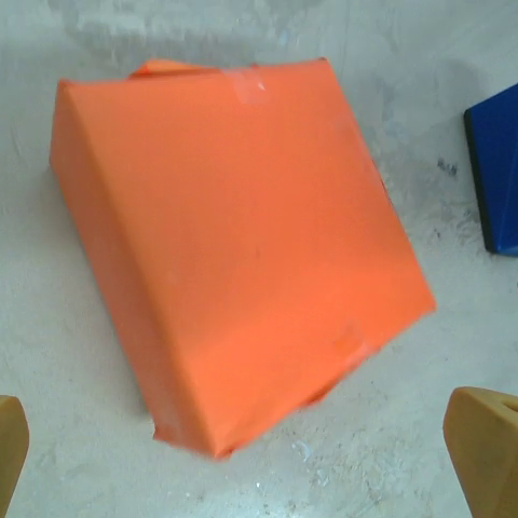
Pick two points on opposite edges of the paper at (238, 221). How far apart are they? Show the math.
Physical size ≈ 15.8 cm
Edges: (178, 63), (308, 404)
Size in the image = √((308 − 178)² + (404 − 63)²) = 365 px
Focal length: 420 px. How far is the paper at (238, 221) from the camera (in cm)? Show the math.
Depth = focal length × physical size ÷ size in the image = 420 × 15.8 ÷ 365 = 18.2 cm
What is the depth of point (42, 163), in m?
0.217
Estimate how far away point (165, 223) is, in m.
0.161
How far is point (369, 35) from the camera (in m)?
0.379
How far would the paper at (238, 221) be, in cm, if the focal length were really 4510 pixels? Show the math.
Depth = focal length × physical size ÷ size in the image = 4510 × 15.8 ÷ 365 = 195.2 cm
